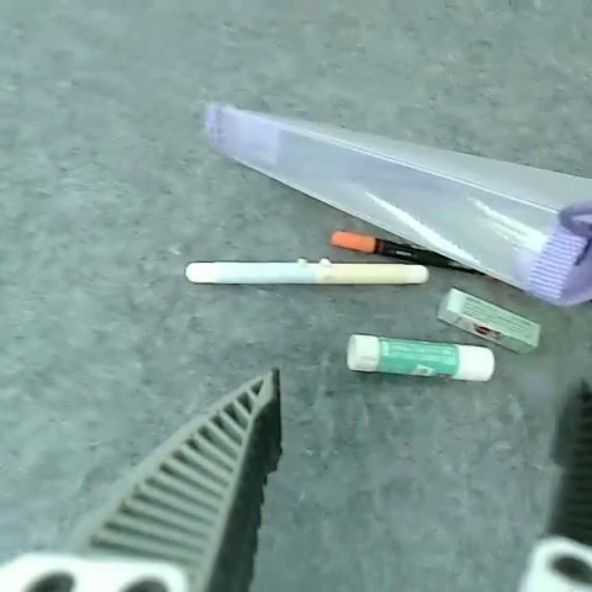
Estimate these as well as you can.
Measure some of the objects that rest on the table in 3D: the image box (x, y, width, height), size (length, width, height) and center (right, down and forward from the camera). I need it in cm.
green white eraser: [438, 289, 102, 64]; [6.1, 1.9, 1.6]; [11.4, 1.7, 33.0] cm

